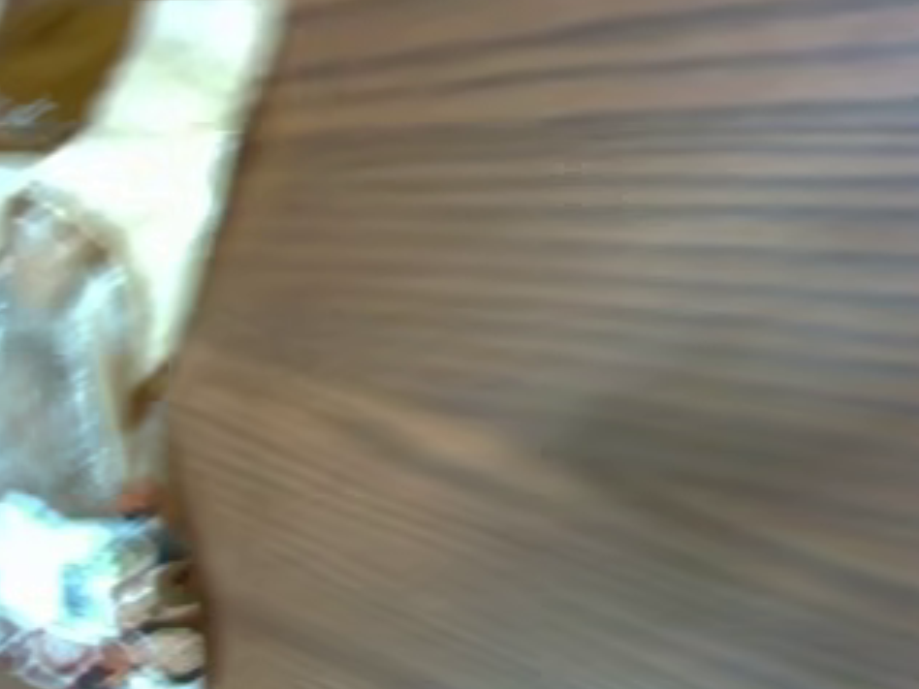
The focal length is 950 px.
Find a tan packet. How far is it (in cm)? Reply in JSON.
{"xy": [47, 129], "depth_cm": 26.7}
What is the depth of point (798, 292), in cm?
20.3
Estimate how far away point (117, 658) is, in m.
0.291
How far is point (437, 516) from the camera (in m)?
0.254
